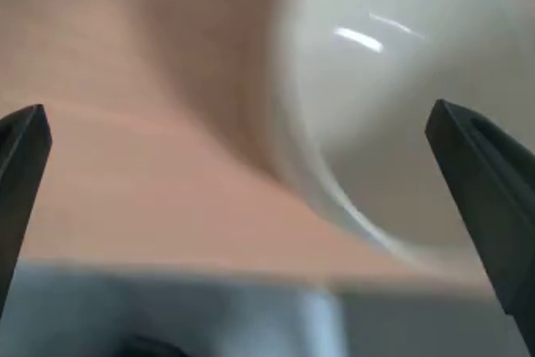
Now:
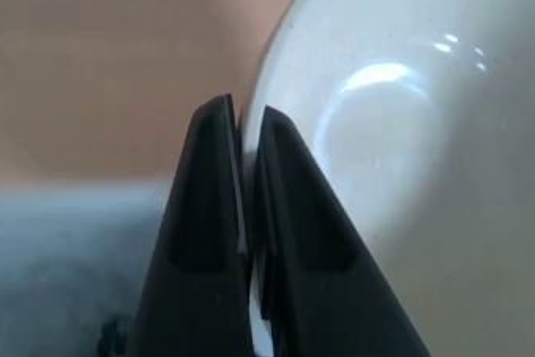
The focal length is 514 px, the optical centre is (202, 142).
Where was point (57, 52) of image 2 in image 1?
[194, 151]
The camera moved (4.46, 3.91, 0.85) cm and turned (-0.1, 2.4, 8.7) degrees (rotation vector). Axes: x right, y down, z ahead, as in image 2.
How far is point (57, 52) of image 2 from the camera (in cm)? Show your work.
In image 1: (194, 151)
Lens distortion: small
Without the rotation = (194, 151) rotated by (0.1, -2.4, -8.7) degrees = (174, 153)
Shift in x = 174 - 57 = 117 px
Pixels from centre = 174 - 202 = -28 px
Depth = (focal length × move right - pixels from centre × move ahead) / shift = (514 × 4.46 - (-28) × 0.85) / 117 = (2292.44 - (-23.8)) / 117 = 2316.24 / 117 = 19.8 cm
